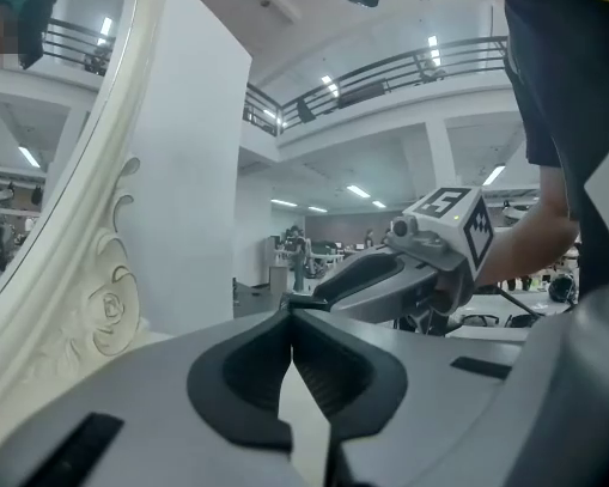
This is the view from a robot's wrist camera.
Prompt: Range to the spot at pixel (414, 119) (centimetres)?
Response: About 173.7 cm from the camera.

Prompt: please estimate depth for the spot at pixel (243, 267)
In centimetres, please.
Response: 392.2 cm from the camera.

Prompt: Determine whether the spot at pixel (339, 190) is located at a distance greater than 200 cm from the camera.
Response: yes

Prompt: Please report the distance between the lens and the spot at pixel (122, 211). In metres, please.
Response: Maybe 0.345 m.

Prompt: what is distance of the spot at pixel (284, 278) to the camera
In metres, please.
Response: The camera is 3.715 m from the spot at pixel (284, 278).

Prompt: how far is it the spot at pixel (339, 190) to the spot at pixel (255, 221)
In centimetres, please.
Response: roughly 224.5 cm

